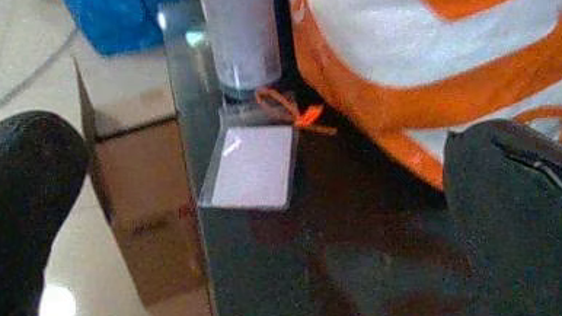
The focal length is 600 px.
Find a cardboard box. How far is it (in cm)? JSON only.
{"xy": [137, 168], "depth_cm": 92.5}
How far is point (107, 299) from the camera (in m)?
0.947
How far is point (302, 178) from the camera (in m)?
0.409
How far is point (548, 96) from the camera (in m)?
0.328
